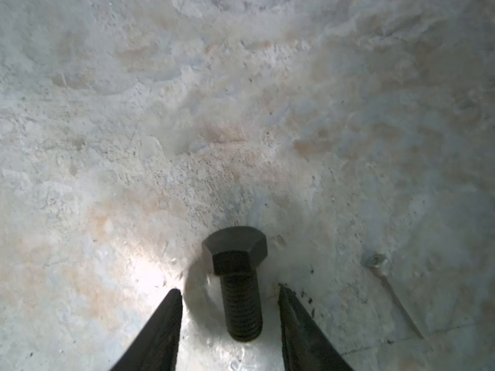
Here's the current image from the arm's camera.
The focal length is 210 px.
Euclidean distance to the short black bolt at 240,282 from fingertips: 0.017 meters
